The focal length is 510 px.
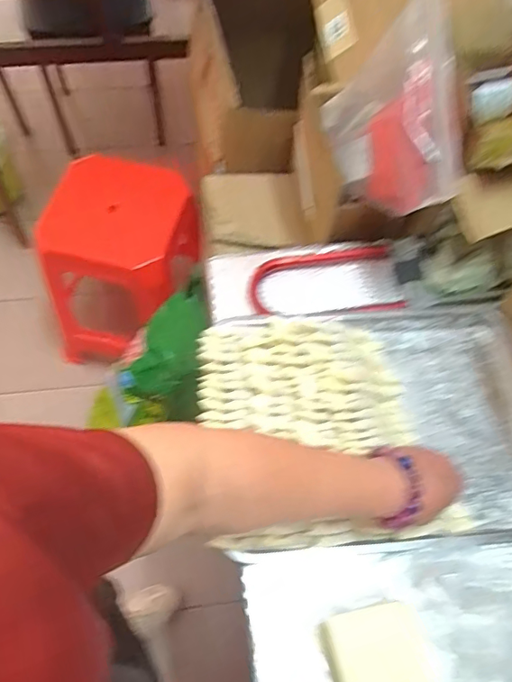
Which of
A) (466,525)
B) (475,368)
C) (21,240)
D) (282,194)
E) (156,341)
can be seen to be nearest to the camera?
(466,525)

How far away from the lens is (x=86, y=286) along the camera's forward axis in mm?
1603

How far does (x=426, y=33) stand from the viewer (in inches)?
23.83

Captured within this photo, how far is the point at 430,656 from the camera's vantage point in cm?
52.2

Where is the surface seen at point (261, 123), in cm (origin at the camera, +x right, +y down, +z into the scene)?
(1.0, -37.0, 92.6)

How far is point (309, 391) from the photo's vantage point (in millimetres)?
604

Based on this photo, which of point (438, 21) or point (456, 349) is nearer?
point (438, 21)

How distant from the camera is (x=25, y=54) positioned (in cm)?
142.0

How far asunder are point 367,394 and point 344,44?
2.304ft

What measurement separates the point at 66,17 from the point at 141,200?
71.0 cm

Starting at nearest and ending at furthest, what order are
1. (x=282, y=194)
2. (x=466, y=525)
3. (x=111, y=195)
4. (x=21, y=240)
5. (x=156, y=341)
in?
(x=466, y=525)
(x=282, y=194)
(x=156, y=341)
(x=111, y=195)
(x=21, y=240)

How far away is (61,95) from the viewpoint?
6.622 feet

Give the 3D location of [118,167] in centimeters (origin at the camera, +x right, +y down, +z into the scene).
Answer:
(-31.3, -39.0, 120.5)

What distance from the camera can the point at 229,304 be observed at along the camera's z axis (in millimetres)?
695

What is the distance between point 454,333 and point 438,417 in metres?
0.125

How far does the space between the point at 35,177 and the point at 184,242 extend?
34.50 inches

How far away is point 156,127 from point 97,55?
620 mm

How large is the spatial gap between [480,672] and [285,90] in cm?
121.6

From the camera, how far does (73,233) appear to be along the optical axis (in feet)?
3.727

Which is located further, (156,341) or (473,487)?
(156,341)

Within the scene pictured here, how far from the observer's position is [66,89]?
199.0 centimetres

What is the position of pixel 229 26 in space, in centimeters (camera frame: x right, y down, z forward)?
(-5.9, -68.0, 119.5)

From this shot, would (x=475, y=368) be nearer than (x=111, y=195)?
Yes
